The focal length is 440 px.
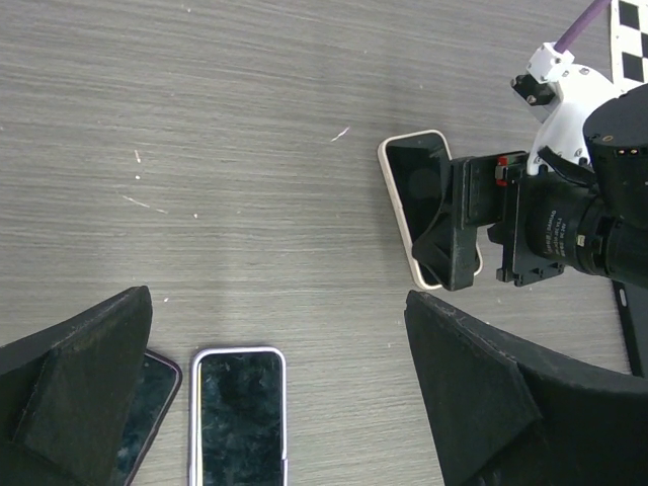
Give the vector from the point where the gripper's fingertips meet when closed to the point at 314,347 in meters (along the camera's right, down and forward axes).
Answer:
(0.008, 0.073, 0.234)

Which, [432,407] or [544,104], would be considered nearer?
[432,407]

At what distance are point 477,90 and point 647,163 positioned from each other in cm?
31.0

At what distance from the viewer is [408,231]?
42.3 cm

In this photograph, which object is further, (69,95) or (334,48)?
(334,48)

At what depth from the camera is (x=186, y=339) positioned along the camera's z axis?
0.342 metres

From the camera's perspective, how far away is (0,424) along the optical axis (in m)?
0.066

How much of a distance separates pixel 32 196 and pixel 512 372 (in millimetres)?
349

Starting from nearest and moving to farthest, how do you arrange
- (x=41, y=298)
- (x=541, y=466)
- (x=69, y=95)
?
(x=541, y=466), (x=41, y=298), (x=69, y=95)

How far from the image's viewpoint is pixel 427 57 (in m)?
0.476

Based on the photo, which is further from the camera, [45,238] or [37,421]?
[45,238]

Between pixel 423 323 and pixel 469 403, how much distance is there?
0.109 ft

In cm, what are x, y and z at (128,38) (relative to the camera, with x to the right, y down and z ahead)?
(-16.7, -17.4, 35.6)

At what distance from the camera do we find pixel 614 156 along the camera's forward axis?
0.222 metres

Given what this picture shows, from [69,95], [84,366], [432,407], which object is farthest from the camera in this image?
[69,95]

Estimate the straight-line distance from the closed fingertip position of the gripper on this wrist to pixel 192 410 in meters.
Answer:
0.227

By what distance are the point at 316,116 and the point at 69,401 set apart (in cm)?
36.3

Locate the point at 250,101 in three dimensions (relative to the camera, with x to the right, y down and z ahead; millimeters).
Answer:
(-67, -128, 391)

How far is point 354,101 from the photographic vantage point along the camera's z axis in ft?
1.421

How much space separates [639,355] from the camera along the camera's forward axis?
516mm

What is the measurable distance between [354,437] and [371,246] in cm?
17.1

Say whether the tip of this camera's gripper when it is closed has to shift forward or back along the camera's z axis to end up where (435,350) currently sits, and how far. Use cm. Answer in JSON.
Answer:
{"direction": "back", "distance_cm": 2.7}

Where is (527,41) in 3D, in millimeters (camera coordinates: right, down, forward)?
(238, -239, 536)

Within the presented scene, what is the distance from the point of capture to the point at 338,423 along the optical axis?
1.251 feet

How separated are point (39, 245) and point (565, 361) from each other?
34.2 cm

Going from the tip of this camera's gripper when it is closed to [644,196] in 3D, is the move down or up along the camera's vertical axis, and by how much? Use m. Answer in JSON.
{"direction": "up", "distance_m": 0.041}

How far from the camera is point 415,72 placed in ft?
1.532
